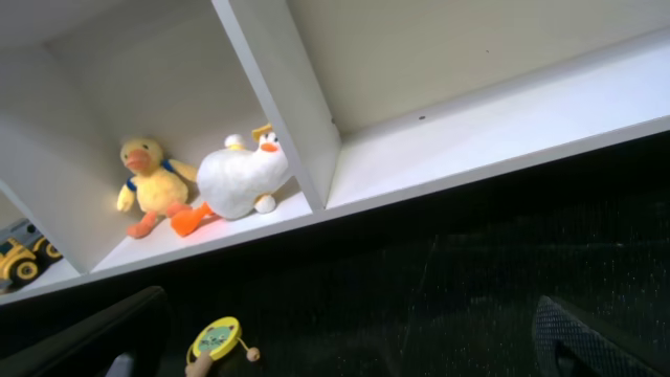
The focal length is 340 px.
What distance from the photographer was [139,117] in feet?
1.508

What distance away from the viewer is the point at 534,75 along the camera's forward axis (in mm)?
418

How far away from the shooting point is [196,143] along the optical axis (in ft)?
1.542

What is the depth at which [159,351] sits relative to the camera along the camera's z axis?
8.4 centimetres

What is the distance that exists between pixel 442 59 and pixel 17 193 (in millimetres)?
512

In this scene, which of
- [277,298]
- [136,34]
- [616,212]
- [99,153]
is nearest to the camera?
[616,212]

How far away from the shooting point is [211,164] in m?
0.358

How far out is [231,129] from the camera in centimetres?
45.5

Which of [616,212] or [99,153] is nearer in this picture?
[616,212]

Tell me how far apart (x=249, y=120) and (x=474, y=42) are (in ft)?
0.986

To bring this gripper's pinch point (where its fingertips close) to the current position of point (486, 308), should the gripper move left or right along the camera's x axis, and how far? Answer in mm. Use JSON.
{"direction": "right", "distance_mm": 123}

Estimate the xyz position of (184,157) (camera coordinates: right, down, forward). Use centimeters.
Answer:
(-20.9, -4.8, 48.1)

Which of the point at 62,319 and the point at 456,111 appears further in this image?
the point at 62,319

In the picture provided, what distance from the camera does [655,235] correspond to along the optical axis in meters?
0.271

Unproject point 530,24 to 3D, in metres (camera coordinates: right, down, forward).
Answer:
(0.237, -0.201, 0.409)

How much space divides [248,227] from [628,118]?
13.42 inches

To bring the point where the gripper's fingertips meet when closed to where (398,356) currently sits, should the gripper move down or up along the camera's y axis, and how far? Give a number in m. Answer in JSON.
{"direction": "down", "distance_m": 0.095}

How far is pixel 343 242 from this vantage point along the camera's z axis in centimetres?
42.5

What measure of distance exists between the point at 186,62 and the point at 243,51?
19.9 cm

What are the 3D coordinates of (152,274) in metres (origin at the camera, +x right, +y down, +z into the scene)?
(-0.292, 0.134, 0.551)

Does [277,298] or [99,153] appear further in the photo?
[99,153]

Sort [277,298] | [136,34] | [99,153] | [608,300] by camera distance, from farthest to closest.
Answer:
[99,153], [136,34], [277,298], [608,300]

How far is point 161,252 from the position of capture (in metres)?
0.384

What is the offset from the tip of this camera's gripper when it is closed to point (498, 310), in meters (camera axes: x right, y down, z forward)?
(0.130, 0.059, 0.171)

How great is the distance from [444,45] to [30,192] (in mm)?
511

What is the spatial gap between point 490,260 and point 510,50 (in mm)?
275

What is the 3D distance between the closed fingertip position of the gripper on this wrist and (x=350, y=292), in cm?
25.9
